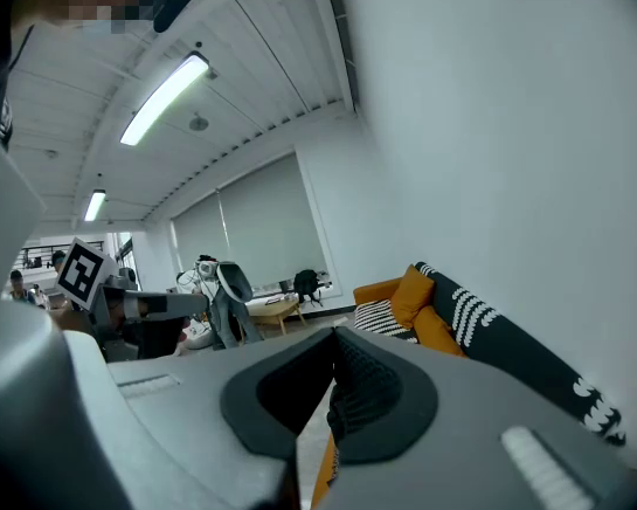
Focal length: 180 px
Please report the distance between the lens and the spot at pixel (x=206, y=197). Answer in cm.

In camera coordinates, the spot at pixel (x=206, y=197) has a depth of 308.7 cm.

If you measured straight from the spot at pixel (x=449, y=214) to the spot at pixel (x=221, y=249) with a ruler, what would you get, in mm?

In the real scene, the spot at pixel (x=449, y=214) and the spot at pixel (x=221, y=249) are separated by 3475 mm, point to point.

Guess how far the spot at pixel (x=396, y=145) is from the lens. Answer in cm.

From the lens, the spot at pixel (x=396, y=145) is about 110.5 cm away.

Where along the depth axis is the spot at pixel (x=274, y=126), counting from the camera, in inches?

The spot at pixel (x=274, y=126) has a depth from the camera of 89.4 in.

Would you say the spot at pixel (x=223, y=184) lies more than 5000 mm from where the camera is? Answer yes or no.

no

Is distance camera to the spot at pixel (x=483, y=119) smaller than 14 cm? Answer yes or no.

no

